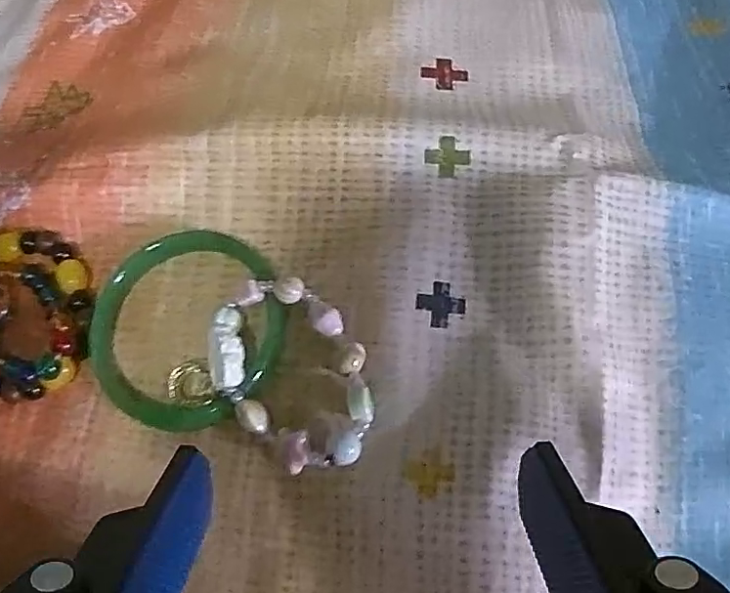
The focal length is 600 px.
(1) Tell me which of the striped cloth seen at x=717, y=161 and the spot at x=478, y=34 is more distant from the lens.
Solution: the spot at x=478, y=34
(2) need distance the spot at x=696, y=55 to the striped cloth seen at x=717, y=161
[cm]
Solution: roughly 7.4cm
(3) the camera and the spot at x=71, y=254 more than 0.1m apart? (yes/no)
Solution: yes
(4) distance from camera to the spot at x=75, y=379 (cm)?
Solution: roughly 19.9cm
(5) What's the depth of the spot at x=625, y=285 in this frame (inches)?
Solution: roughly 7.5in
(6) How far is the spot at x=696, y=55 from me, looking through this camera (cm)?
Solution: roughly 24.4cm
